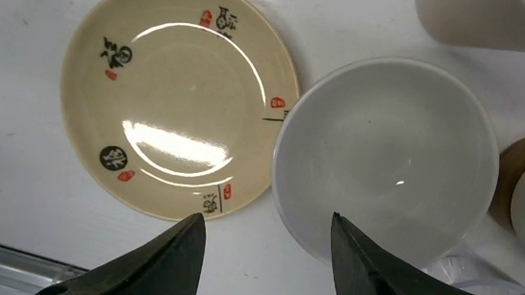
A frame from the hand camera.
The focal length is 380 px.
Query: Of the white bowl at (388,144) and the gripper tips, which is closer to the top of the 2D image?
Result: The white bowl at (388,144) is closer to the top edge than the gripper tips.
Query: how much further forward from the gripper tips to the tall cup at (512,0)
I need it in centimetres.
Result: That'd be 4.4 cm.
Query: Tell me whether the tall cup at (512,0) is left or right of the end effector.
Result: Right.
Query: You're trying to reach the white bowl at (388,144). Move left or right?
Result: Easy: right.
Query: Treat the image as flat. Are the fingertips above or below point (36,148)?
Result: The fingertips appear below point (36,148) in the image.
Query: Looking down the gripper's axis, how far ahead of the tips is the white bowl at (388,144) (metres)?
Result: Estimated 0.099 m.
